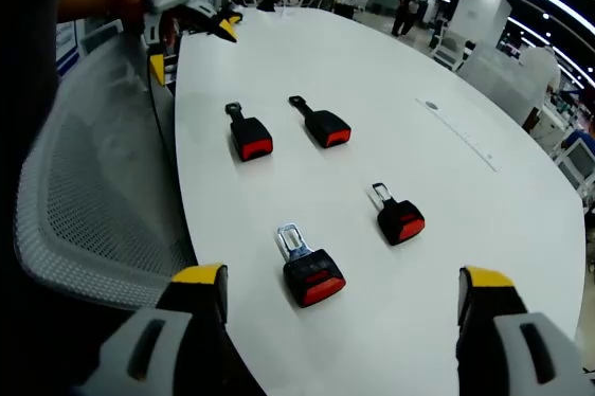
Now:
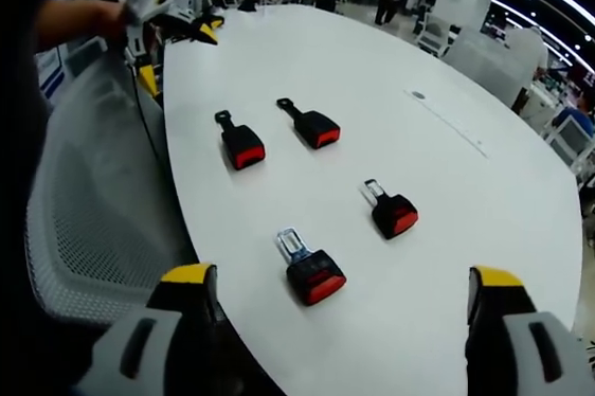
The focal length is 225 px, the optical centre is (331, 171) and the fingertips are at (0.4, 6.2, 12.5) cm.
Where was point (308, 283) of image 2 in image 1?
[305, 283]
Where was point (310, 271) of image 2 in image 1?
[309, 271]
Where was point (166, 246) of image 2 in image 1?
[164, 234]
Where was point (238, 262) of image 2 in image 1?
[236, 257]
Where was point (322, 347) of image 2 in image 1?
[315, 352]
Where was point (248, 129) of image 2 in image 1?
[257, 122]
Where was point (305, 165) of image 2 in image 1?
[313, 163]
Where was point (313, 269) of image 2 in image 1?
[312, 269]
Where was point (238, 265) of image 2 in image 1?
[236, 260]
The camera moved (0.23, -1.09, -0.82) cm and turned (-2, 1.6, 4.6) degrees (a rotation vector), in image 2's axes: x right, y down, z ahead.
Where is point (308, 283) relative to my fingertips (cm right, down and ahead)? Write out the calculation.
Same point in image 1: (305, 283)
Lens distortion: small
With the camera's turn undone = (305, 283) rotated by (2, -1.6, -4.6) degrees = (308, 276)
Disparity in y = 276 − 283 = -7 px, too small to triangulate
Depth ≈ 19.4 cm
Right of the camera ≈ -2.2 cm
Down from the camera ≈ 10.7 cm
From the fingertips = (right, down, depth) − fingertips = (-2.2, 10.7, 19.4) − (0.4, 6.2, 12.5) = (-2.6, 4.5, 6.9) cm
Would closing now pinch that exact spot? no
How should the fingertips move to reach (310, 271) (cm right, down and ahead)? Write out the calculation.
Same point in image 1: (309, 271)
Lens distortion: small
With the camera's turn undone = (309, 271) rotated by (2, -1.6, -4.6) degrees = (311, 264)
Disparity in y = 264 − 271 = -7 px, too small to triangulate
Depth ≈ 20.3 cm
Right of the camera ≈ -2.0 cm
Down from the camera ≈ 9.8 cm
From the fingertips = (right, down, depth) − fingertips = (-2.0, 9.8, 20.3) − (0.4, 6.2, 12.5) = (-2.4, 3.6, 7.8) cm
Would closing now pinch that exact spot? no
